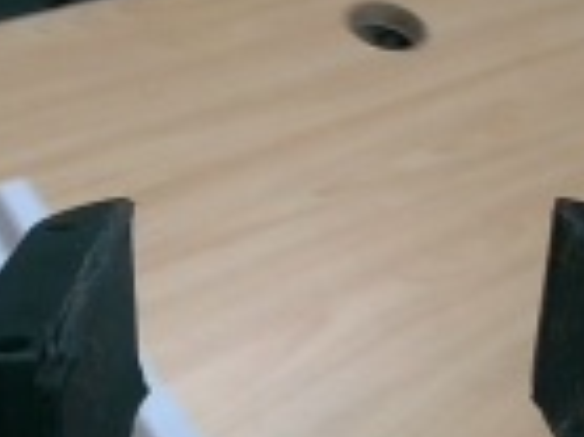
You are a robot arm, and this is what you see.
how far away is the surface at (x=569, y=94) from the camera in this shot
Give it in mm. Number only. 543
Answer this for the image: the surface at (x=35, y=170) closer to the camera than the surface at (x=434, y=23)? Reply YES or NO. YES
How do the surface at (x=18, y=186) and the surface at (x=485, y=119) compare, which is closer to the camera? surface at (x=18, y=186)
